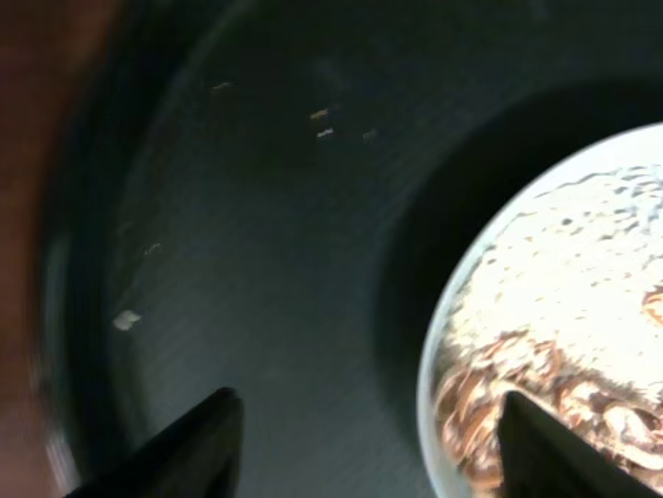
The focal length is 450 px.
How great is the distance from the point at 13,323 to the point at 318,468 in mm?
131

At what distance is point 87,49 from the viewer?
0.16 metres

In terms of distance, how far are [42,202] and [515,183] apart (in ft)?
0.57

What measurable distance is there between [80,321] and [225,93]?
0.10 metres

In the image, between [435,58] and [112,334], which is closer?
[435,58]

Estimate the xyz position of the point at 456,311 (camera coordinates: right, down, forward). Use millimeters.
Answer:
(47, 23, 164)

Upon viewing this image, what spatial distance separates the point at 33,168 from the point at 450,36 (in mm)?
157

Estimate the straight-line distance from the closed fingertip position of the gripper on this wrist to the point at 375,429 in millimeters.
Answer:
91

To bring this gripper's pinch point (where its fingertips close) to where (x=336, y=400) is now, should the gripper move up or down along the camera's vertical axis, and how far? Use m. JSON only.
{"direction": "down", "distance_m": 0.024}

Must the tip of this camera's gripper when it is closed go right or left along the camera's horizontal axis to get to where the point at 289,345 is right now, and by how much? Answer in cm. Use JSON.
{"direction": "left", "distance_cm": 2.3}

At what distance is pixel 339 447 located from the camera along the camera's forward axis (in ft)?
0.58

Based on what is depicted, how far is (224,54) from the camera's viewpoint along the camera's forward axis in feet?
0.51

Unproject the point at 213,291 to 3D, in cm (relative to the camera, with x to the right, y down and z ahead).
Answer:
(-4.3, 1.6, 17.1)

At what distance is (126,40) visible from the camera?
15.8cm

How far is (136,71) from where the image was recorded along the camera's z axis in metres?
0.16

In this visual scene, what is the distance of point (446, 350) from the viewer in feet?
0.55

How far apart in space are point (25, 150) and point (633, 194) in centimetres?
22.3

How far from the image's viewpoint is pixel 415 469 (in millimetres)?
179

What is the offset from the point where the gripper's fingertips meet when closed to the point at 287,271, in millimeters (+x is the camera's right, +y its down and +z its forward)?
(-23, -26, 74)

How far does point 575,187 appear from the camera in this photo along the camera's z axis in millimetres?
157

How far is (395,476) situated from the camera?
180mm

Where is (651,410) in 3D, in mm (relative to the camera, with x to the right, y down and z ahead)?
(126, 63, 166)

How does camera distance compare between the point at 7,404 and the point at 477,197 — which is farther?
the point at 7,404

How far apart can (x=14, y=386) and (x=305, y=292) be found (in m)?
0.12

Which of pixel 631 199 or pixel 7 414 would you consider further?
pixel 7 414
